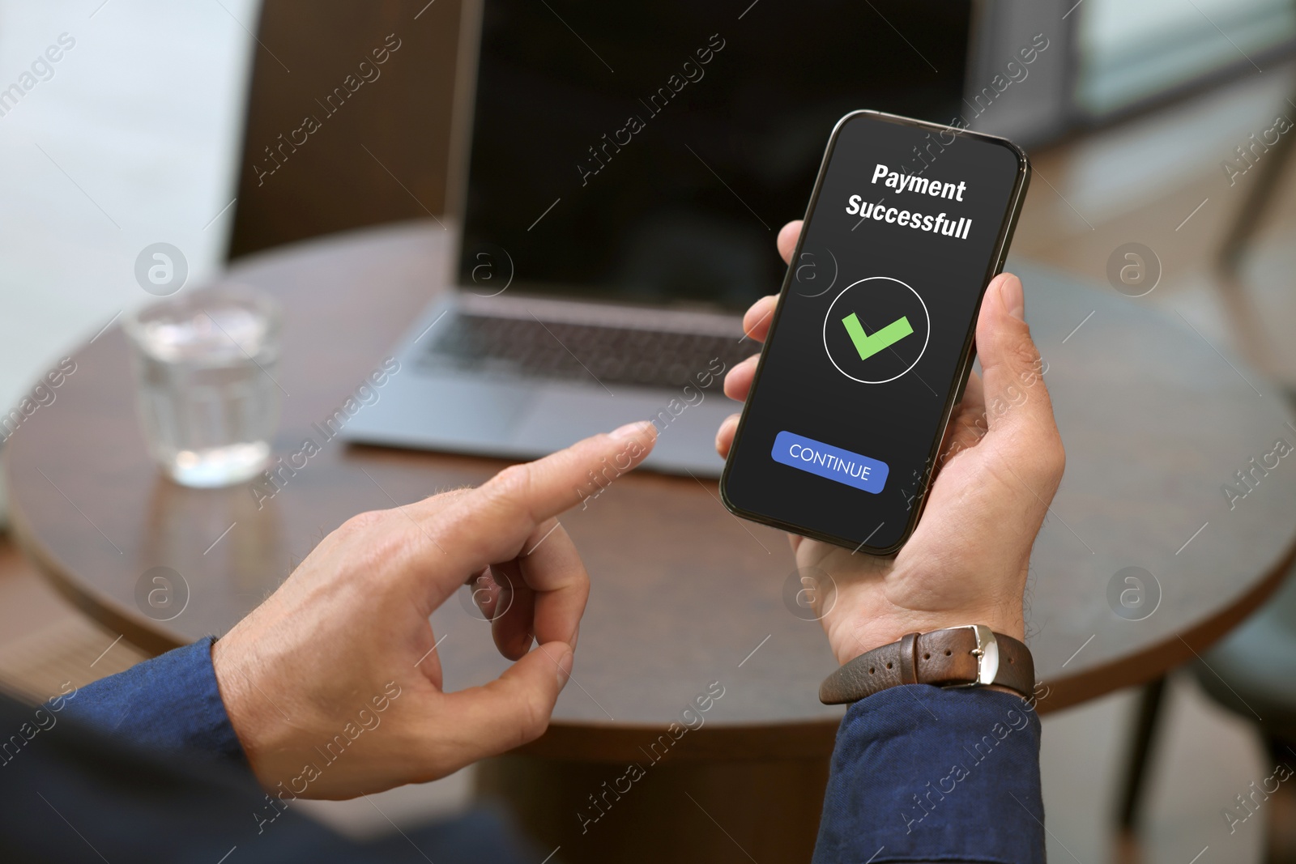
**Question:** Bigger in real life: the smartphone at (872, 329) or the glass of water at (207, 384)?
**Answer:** The smartphone.

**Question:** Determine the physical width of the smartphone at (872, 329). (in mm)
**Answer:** 78 mm.

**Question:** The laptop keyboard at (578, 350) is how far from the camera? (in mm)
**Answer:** 889 mm.

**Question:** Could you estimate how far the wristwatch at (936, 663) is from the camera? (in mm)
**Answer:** 595 mm.

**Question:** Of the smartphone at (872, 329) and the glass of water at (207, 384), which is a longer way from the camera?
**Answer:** The glass of water.

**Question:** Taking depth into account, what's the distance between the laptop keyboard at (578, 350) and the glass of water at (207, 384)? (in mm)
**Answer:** 204 mm.

